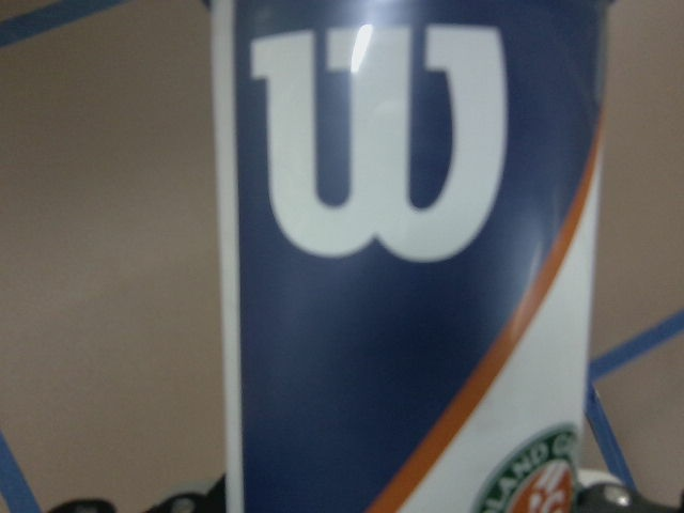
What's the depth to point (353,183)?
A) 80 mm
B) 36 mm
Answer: A) 80 mm
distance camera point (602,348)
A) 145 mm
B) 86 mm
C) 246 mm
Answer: C) 246 mm
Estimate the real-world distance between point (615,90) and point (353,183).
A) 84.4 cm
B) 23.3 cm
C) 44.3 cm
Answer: B) 23.3 cm
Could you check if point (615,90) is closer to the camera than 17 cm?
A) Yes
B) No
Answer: B) No
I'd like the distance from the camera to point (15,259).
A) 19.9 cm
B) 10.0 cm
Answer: A) 19.9 cm
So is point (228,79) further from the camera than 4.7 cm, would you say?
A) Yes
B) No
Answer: A) Yes
